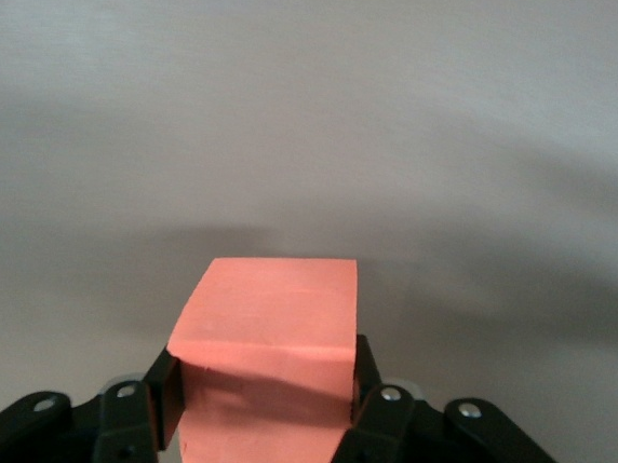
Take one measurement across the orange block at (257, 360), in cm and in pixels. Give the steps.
Real size ≈ 5.4 cm
Opposite edges: (182, 360), (353, 360)
Apparent size = 353 - 182 = 171 px
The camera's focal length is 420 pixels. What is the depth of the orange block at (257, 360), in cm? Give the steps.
Distance = focal length · real size / apparent size = 420 · 5.4 / 171 = 13.3 cm
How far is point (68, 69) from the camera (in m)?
0.227
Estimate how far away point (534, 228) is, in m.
0.257
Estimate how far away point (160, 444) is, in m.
0.120
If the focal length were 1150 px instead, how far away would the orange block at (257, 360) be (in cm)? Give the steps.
Distance = focal length · real size / apparent size = 1150 · 5.4 / 171 = 36.3 cm
